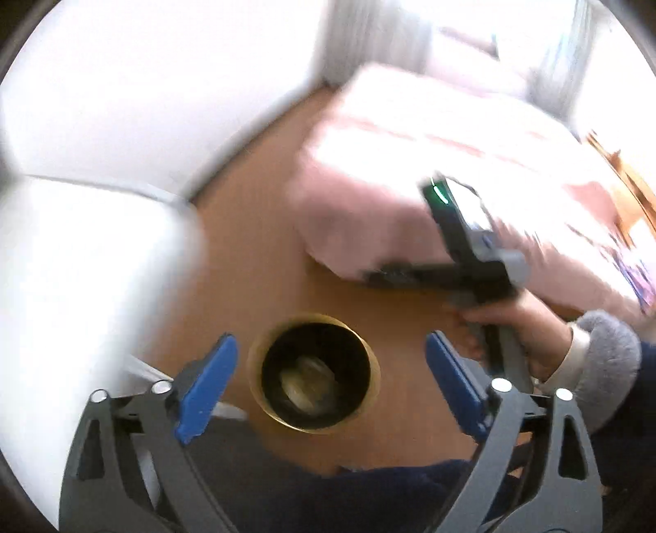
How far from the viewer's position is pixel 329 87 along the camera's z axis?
7.792 feet

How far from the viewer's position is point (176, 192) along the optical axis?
85.2 cm

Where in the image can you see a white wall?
[123, 103]

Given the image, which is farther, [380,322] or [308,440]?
[380,322]

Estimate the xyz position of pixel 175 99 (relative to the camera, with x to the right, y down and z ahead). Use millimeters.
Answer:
(-540, -596, 622)

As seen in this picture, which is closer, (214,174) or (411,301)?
(411,301)

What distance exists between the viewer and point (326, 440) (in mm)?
578

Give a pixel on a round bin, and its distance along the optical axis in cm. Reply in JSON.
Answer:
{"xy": [314, 373], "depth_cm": 65.3}

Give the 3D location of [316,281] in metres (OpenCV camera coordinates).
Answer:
(-0.042, 0.046, 0.871)

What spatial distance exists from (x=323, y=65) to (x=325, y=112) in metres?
0.854

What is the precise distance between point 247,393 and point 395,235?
582mm

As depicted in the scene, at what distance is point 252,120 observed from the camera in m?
1.260

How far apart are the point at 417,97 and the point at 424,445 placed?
154.4 centimetres

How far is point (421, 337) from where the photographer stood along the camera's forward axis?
79.6cm

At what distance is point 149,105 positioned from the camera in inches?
20.59

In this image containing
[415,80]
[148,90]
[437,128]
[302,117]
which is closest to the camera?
[148,90]

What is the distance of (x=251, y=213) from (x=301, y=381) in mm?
711

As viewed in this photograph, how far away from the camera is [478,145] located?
2.717 feet

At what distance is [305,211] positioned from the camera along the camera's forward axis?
584 mm
